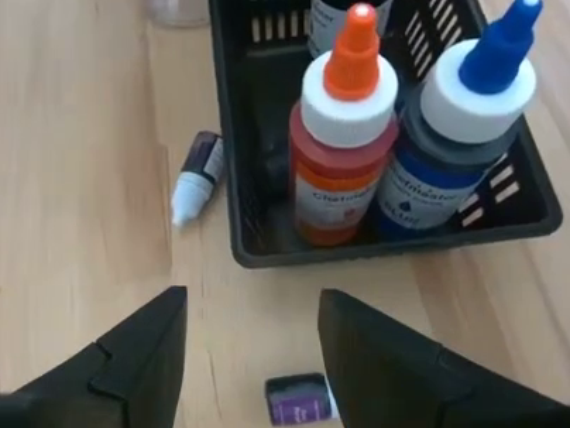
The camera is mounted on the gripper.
From the surface at column 483, row 158 to the surface at column 188, row 214 it is 128 mm.
The distance separating the surface at column 507, row 204 and the surface at column 502, row 257 is roughly 40 mm.
The surface at column 188, row 214 appears at a camera distance of 218 mm.
The real-world distance between the surface at column 332, row 9 and the surface at column 549, row 206 is approximately 109 mm.
As far as I can tell, the surface at column 483, row 158 is 148 mm from the camera.
In camera coordinates, the surface at column 332, row 9 has a depth of 189 mm.
The image puts the surface at column 549, row 206 at a depth of 174 mm.
